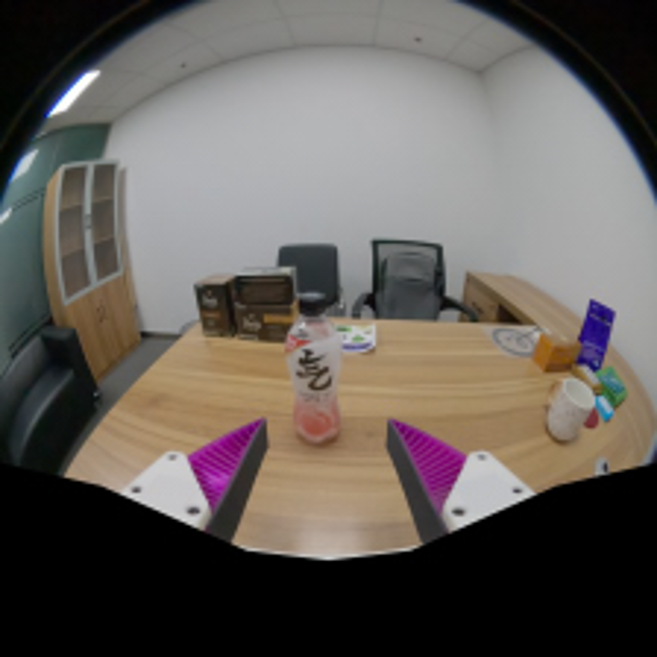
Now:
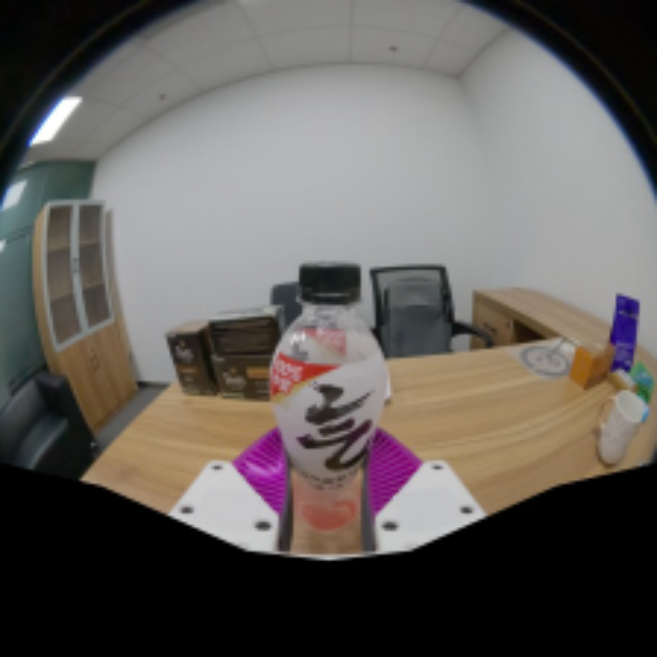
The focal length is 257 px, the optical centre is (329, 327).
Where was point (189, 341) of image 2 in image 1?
[215, 291]
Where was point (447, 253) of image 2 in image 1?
[447, 233]
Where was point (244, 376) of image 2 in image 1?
[261, 321]
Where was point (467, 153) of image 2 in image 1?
[479, 144]
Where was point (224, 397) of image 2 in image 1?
[241, 338]
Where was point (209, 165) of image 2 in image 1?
[227, 130]
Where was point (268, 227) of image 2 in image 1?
[280, 191]
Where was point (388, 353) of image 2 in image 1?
[380, 315]
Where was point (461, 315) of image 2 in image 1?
[452, 292]
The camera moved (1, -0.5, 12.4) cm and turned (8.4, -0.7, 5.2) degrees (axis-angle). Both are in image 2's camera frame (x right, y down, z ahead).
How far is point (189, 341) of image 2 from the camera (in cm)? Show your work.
Same point in image 1: (215, 291)
Lens distortion: too large to triangulate
Depth by eye ≈ 45.7 cm
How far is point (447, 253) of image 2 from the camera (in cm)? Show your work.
Same point in image 1: (447, 233)
Lens distortion: too large to triangulate
Depth by eye ≈ 153.8 cm
